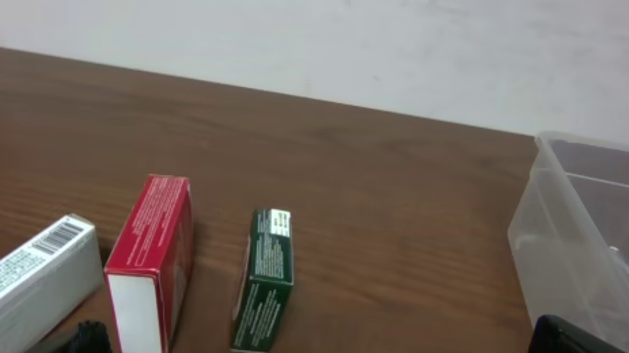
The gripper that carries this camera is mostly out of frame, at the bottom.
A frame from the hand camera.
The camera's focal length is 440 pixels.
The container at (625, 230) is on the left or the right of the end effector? right
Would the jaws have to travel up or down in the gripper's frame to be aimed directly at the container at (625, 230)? down
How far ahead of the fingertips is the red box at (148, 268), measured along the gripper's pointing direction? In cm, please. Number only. 11.1
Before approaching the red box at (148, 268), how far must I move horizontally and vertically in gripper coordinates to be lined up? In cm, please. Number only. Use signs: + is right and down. (-8.2, 6.3)
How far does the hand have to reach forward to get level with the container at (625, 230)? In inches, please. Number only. 10.3
